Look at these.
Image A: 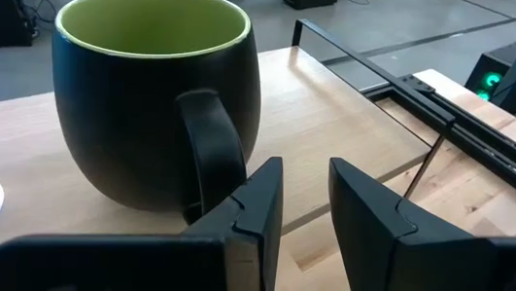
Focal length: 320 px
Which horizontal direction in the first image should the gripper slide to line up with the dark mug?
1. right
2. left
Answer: 2
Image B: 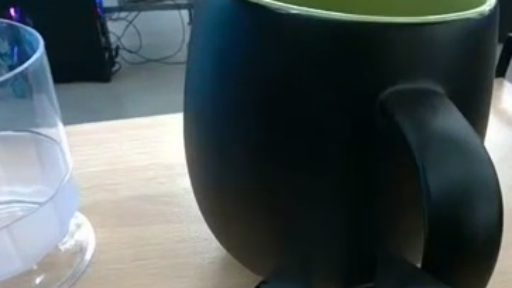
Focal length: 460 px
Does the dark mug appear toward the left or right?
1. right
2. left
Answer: 1
